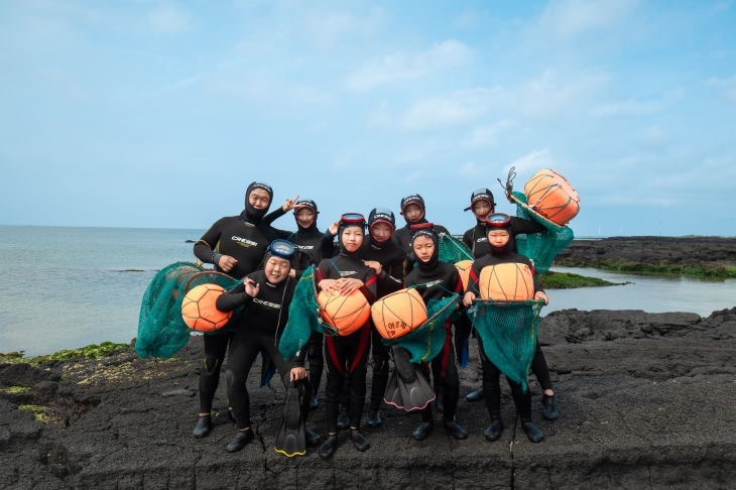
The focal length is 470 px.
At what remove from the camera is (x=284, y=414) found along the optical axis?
464 centimetres

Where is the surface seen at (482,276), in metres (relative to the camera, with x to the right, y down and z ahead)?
(1.12, 0.31, 4.65)

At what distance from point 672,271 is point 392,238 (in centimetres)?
3350

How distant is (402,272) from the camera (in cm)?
553

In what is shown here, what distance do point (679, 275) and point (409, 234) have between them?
102ft

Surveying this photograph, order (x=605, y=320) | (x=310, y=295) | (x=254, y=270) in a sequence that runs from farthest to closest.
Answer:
(x=605, y=320) → (x=254, y=270) → (x=310, y=295)

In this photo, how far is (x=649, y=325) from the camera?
37.6 ft

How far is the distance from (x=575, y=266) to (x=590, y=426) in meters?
35.5

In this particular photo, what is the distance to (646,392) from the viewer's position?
6070 millimetres

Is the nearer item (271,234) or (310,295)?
(310,295)

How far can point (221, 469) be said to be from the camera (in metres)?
4.51

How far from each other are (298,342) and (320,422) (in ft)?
4.52

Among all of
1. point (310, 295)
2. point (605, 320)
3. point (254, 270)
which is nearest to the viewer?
point (310, 295)

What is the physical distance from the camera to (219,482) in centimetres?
447

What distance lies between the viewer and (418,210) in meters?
5.84

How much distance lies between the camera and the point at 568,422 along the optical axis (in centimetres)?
523

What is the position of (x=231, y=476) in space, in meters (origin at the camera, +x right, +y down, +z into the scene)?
(-1.30, 2.19, 4.49)

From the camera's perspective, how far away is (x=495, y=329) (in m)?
4.57

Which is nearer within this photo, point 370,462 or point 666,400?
point 370,462

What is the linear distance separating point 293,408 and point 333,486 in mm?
817

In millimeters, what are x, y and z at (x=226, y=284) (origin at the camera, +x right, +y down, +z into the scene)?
(-1572, 442, 5254)

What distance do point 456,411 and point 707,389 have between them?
3359 mm

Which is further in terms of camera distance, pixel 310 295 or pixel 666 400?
pixel 666 400
